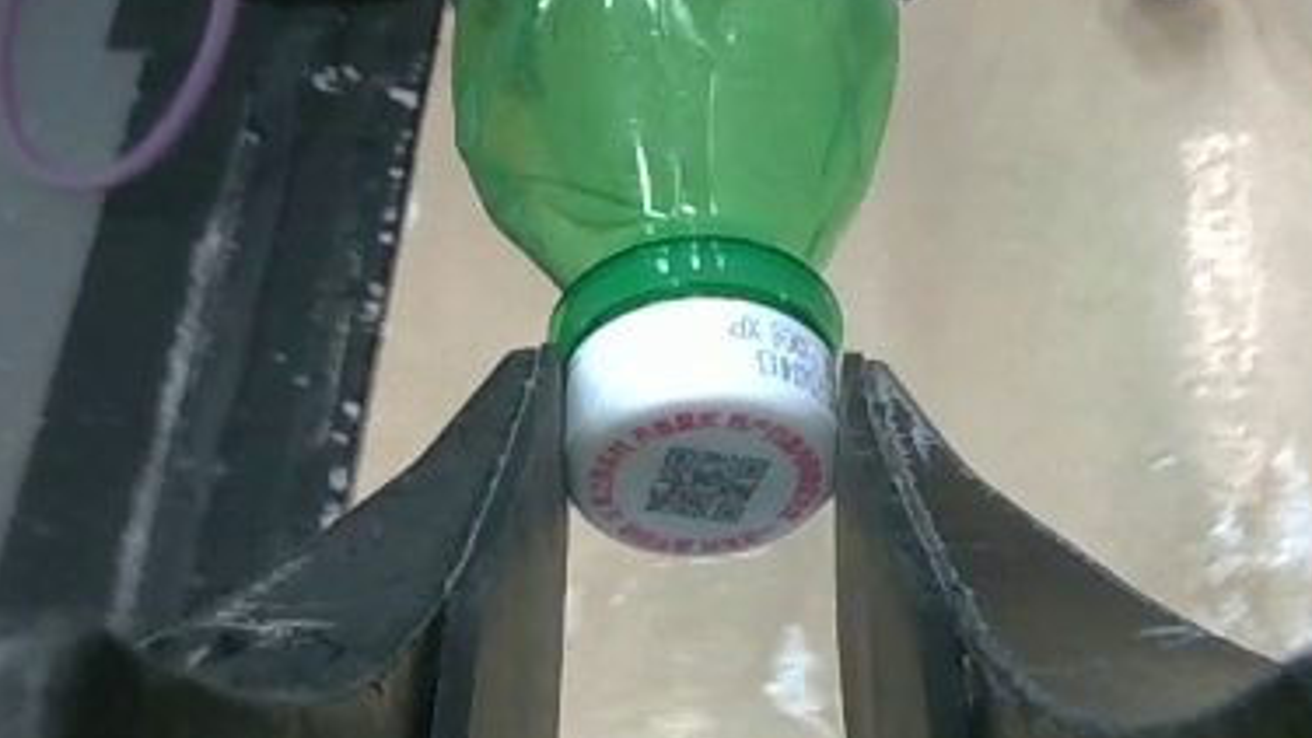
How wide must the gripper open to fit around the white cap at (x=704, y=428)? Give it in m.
0.026
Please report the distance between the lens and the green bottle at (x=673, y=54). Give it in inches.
6.2
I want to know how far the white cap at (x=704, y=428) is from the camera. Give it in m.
0.133
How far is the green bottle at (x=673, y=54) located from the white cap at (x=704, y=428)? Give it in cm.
4.6
